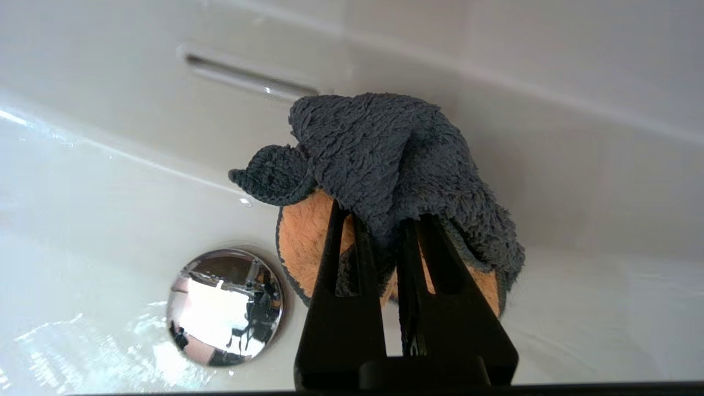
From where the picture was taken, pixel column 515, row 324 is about 0.199 m away.
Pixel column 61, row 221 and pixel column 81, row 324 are 0.063 m apart.
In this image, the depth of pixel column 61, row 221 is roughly 0.215 m.
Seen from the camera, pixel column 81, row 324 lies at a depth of 0.202 m.
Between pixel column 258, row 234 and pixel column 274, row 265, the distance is 0.023 m.
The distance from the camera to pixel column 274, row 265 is 0.209 m.
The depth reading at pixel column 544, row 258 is 0.199 m.
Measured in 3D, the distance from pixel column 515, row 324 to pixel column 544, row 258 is 0.041 m.
